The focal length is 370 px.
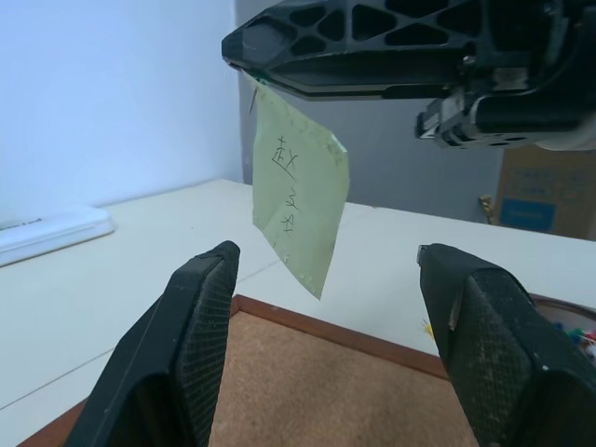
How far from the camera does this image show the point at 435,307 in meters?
0.089

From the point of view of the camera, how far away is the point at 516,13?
8.9 centimetres

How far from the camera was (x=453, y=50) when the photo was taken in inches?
3.62

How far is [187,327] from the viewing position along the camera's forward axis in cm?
6.4

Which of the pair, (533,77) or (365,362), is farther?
(365,362)

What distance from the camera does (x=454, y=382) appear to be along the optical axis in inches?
3.04

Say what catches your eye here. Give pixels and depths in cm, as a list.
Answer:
- green note (298, 193): 12.0 cm

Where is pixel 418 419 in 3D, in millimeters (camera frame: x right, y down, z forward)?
(64, 105, 196)

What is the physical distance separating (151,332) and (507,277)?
0.067 meters

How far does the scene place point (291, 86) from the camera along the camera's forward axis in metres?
0.105

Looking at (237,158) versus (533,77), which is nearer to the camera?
(533,77)

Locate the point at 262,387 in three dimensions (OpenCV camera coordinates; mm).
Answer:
(-23, 98, 219)

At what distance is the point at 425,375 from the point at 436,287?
0.168 m

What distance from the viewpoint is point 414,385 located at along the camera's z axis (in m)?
0.221

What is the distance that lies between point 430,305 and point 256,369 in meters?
0.171

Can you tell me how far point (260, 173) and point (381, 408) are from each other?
0.497 feet

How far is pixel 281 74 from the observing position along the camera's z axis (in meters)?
0.100

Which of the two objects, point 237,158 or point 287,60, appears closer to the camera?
point 287,60
